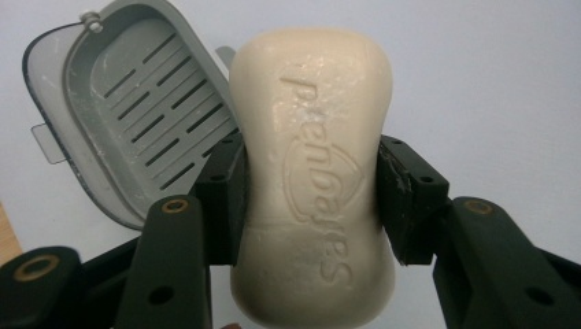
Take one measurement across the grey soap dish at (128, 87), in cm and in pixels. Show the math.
True size ≈ 8.1 cm
Edges: (64, 156), (199, 39)
Size in pixels = √((199 − 64)² + (156 − 39)²) = 179 px
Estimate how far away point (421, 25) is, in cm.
21.1
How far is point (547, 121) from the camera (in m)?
0.20
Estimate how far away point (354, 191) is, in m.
0.09
